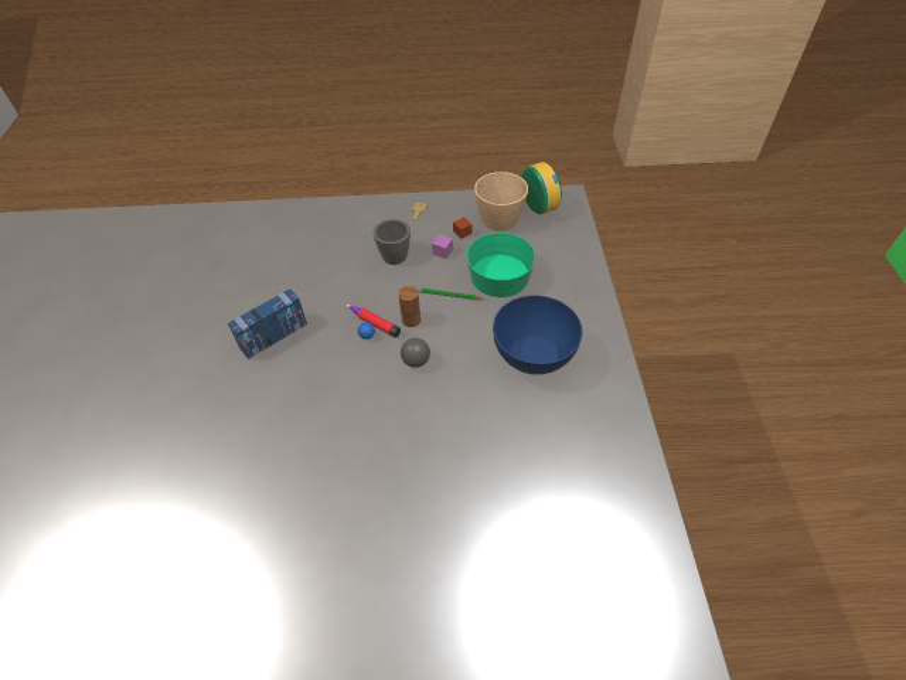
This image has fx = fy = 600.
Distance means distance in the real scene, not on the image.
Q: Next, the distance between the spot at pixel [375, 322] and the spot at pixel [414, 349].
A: 9.9 centimetres
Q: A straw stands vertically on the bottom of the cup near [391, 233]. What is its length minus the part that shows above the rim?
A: 5.1 centimetres
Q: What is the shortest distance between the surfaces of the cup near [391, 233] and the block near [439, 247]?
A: 3.6 centimetres
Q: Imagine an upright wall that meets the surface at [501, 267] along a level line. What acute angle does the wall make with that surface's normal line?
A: 0°
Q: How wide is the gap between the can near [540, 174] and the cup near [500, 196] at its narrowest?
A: 1.5 centimetres
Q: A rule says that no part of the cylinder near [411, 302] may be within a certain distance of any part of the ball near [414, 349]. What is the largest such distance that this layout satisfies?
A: 4.5 centimetres
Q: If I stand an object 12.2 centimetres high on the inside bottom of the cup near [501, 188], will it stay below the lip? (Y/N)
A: N
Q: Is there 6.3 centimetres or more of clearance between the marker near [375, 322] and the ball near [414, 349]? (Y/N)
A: N
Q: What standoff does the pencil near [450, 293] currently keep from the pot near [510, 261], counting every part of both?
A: 1.1 centimetres
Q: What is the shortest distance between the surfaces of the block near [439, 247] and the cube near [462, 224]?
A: 2.9 centimetres
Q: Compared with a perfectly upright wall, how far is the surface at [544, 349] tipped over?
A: 90°
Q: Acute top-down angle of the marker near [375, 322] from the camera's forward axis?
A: 54°
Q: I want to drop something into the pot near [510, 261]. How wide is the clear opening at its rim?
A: 10.6 centimetres
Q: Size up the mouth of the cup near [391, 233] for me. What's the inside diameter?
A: 5.1 centimetres
